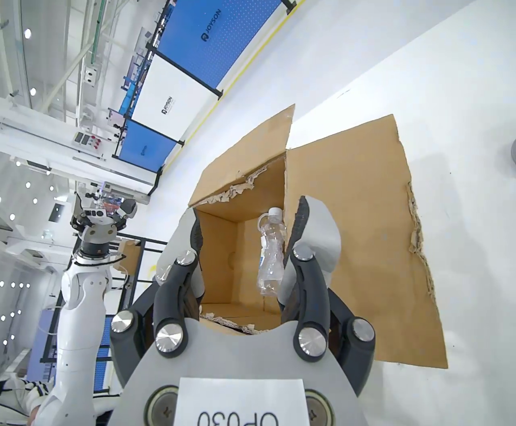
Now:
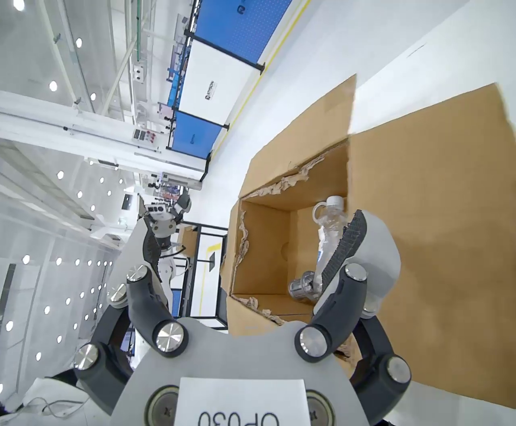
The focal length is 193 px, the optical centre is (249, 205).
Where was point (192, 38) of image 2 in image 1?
[153, 53]
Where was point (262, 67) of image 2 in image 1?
[220, 93]
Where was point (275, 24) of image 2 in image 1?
[238, 56]
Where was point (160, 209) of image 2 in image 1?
[99, 213]
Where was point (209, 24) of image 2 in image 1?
[173, 44]
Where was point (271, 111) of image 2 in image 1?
[228, 133]
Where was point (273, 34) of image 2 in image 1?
[235, 64]
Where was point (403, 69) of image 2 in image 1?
[334, 107]
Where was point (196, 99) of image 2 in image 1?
[152, 111]
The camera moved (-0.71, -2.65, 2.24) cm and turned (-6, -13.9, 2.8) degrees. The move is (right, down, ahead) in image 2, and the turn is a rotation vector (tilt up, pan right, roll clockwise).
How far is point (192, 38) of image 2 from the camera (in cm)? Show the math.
Same point in image 1: (153, 53)
Lens distortion: too large to triangulate
Estimated depth: about 242.4 cm
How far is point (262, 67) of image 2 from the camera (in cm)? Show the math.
Same point in image 1: (220, 93)
Lens distortion: too large to triangulate
Estimated depth: about 276.2 cm
